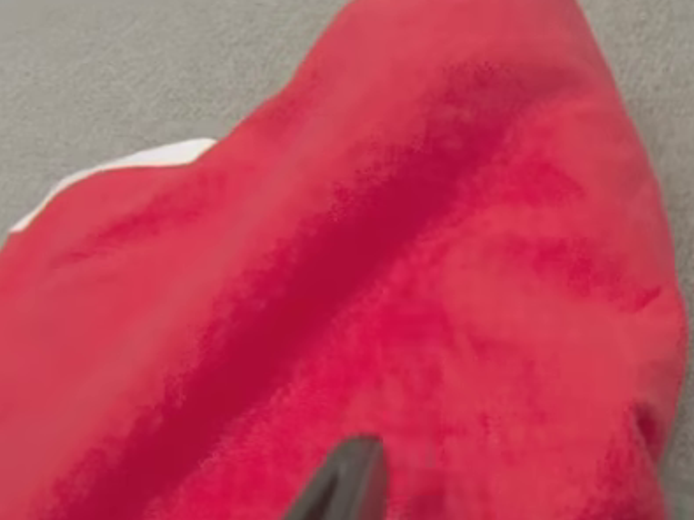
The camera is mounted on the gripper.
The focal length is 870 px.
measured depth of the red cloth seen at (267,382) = 5.2 inches
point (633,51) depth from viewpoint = 7.4 inches
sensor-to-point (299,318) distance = 5.3 inches
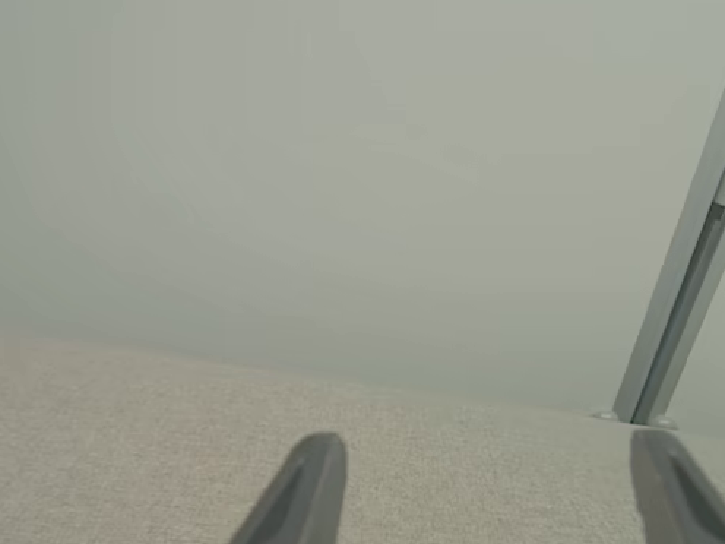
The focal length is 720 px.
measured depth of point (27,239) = 26.7 inches
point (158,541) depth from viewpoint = 11.1 inches
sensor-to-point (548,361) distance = 28.3 inches
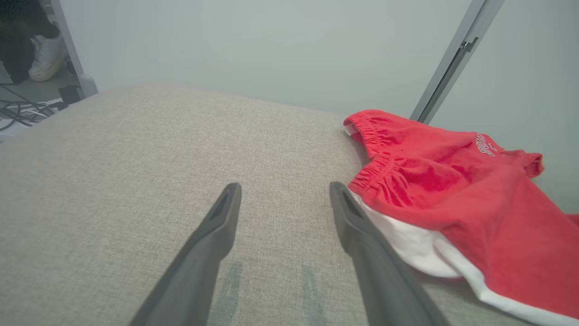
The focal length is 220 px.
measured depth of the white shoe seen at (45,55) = 38.8 inches
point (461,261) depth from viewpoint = 5.3 inches
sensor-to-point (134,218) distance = 6.3 inches
